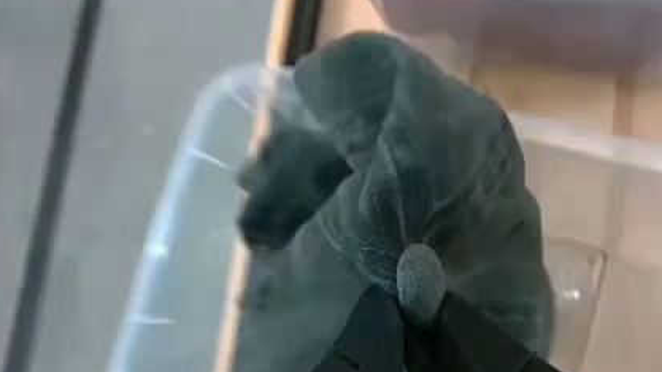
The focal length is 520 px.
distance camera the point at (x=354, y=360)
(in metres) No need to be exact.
0.07 metres.

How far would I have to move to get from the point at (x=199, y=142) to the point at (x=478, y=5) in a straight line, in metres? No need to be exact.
0.17 metres.

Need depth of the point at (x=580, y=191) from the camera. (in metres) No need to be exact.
0.34 metres.

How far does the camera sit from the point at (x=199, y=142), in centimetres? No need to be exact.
28 centimetres.

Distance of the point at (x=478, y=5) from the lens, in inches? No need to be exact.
12 inches.

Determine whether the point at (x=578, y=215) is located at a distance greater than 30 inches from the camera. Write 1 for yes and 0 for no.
0

